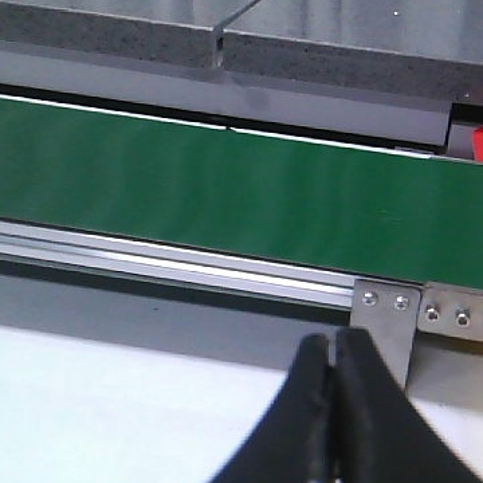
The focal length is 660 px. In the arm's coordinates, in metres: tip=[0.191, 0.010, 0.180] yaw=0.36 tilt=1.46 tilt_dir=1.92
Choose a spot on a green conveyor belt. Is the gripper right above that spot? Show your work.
Green conveyor belt: at (223, 191)
Where the gripper would land: below the picture
Offset right in the picture ≈ -0.060 m
Offset up in the picture ≈ 0.260 m
Picture right, in the arm's axes = (cos(yaw), sin(yaw)) = (cos(0.36), sin(0.36)) = (0.936, 0.352)
Picture up, in the arm's axes = (-sin(yaw), cos(yaw)) = (-0.352, 0.936)
Move = offset right × picture right + offset up × picture up = -0.060 × (0.936, 0.352) + 0.260 × (-0.352, 0.936) = (-0.148, 0.222) m
Target = tip + move = (0.191, 0.010) + (-0.148, 0.222) = (0.043, 0.232) m
Length of the move = √((-0.148)² + 0.222²) = 0.267 m
Lined up (within 0.02 m)? 0.267 ≥ 0.02, so no
